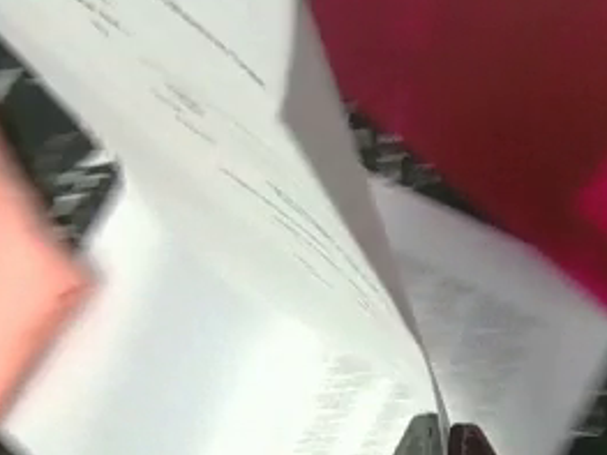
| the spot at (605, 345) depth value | 33.4 centimetres |
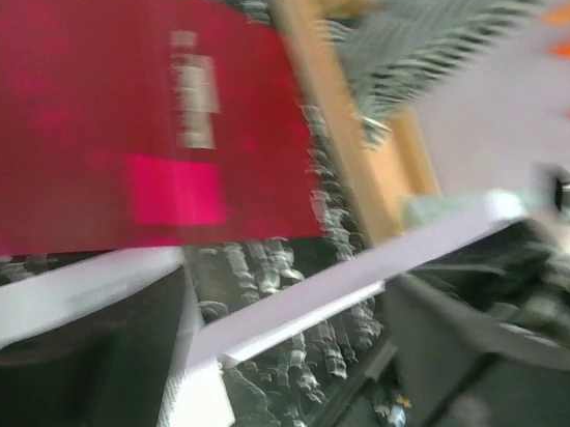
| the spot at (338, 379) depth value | 56.8 centimetres |
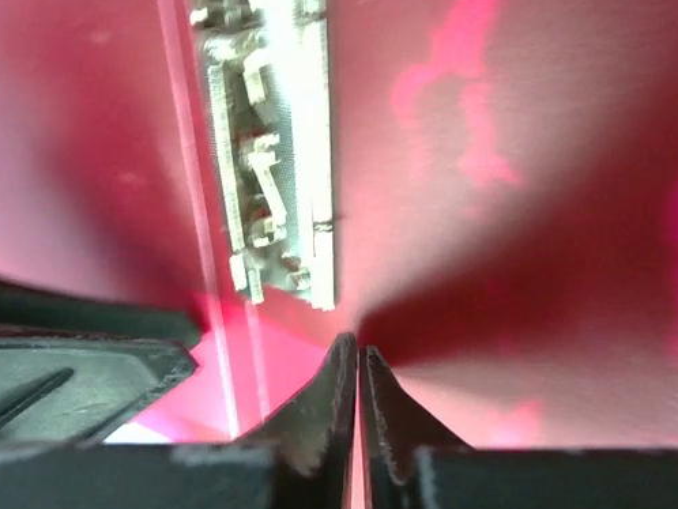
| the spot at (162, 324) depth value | 18.8 centimetres |
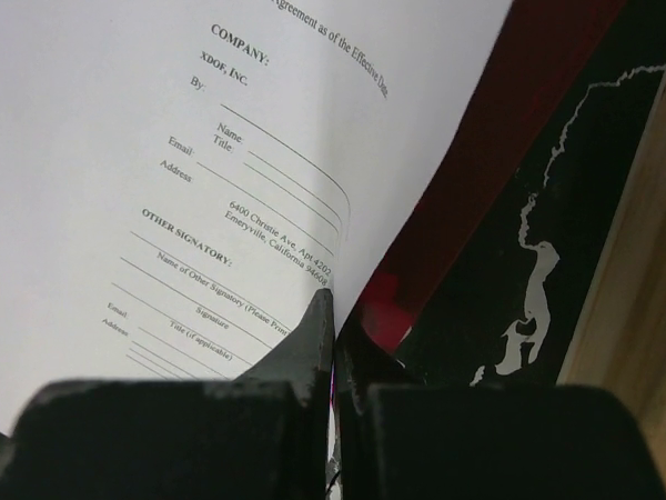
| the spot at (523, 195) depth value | 13.3 centimetres |
